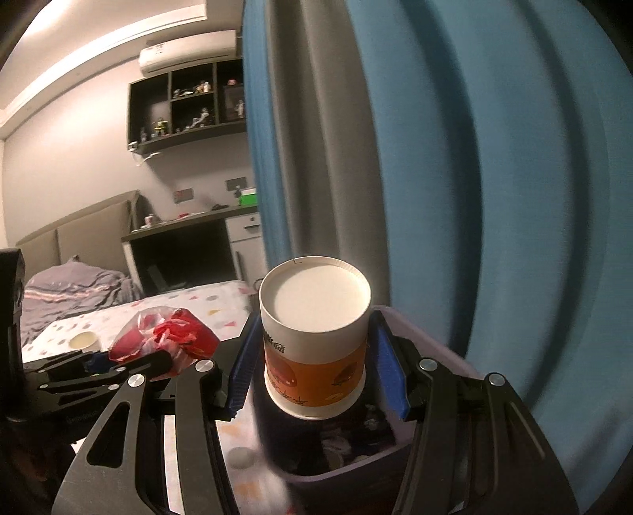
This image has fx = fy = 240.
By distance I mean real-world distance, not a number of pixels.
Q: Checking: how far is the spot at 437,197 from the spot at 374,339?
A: Around 187 millimetres.
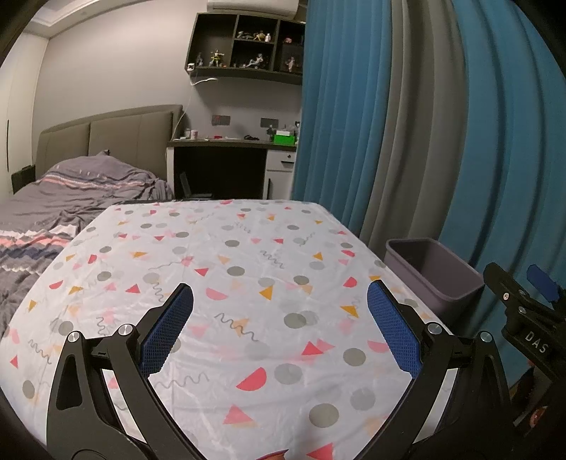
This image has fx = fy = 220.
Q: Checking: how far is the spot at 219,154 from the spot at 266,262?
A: Around 1413 millimetres.
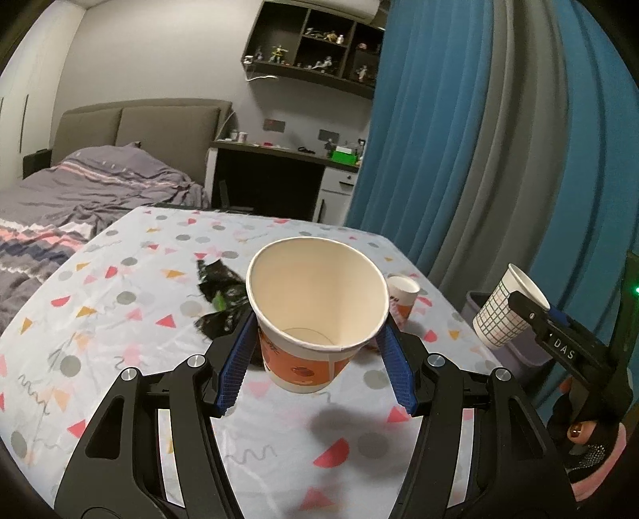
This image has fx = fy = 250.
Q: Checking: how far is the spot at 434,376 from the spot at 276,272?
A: Around 96 millimetres.
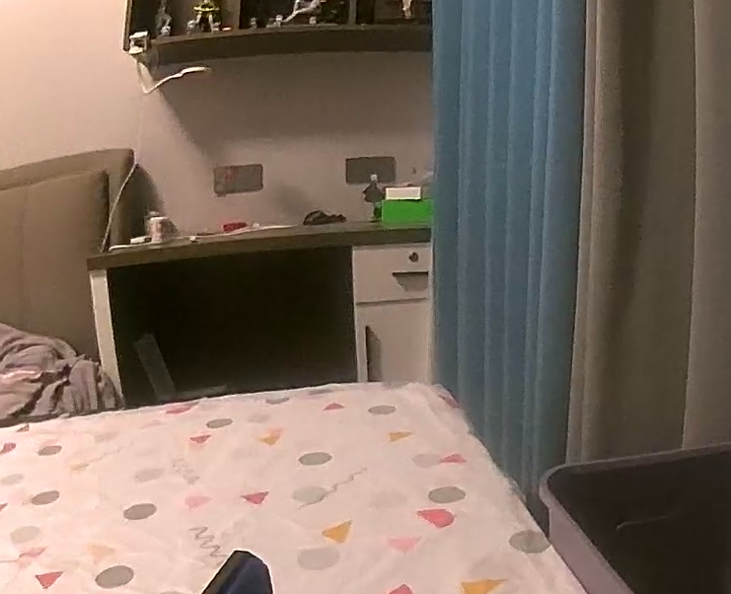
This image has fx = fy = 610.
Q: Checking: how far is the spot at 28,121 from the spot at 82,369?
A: Around 1041 millimetres.
